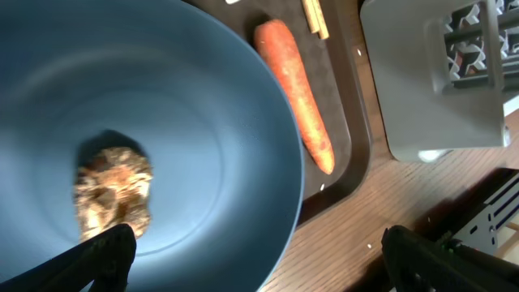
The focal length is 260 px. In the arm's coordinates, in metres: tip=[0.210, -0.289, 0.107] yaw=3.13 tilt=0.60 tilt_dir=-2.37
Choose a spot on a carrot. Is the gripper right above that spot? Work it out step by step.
Carrot: at (276, 47)
Spot straight below the gripper: (194, 185)
Gap right in the picture ≈ 0.052 m
Gap up in the picture ≈ 0.100 m
Picture right, in the arm's axes = (cos(yaw), sin(yaw)) = (cos(3.13), sin(3.13)) = (-1.000, 0.012)
Picture up, in the arm's axes = (-sin(yaw), cos(yaw)) = (-0.012, -1.000)
Move = gap right × picture right + gap up × picture up = 0.052 × (-1.000, 0.012) + 0.100 × (-0.012, -1.000) = (-0.053, -0.099) m
Goal = tip + move = (0.210, -0.289) + (-0.053, -0.099) = (0.157, -0.388) m
Distance to move = √((-0.053)² + (-0.099)²) = 0.112 m
Lined up (within 0.02 m)? 0.112 ≥ 0.02, so no
